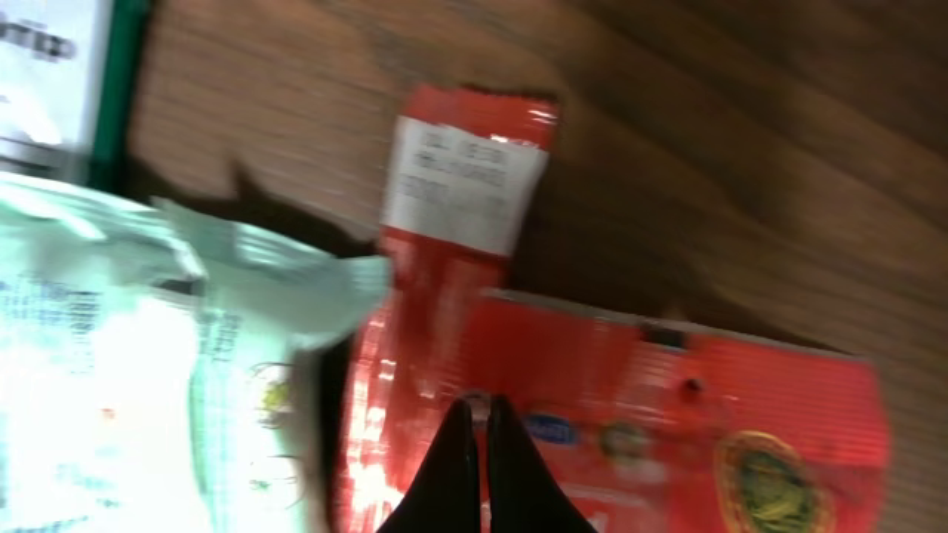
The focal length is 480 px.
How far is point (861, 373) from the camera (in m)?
0.126
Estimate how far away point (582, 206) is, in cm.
11.8
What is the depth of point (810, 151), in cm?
11.8
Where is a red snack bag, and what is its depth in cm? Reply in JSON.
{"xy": [471, 135], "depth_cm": 11.1}
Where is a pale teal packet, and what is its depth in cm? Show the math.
Pixel: (291, 296)
Opposite edges: (209, 505), (276, 234)
Size in pixels = sqrt((276 - 209)^2 + (505 - 234)^2) = 279 px
True size ≈ 5.9 cm
Distance from the camera = focal length * true size / size in pixels = 480 * 5.9 / 279 = 10.2 cm
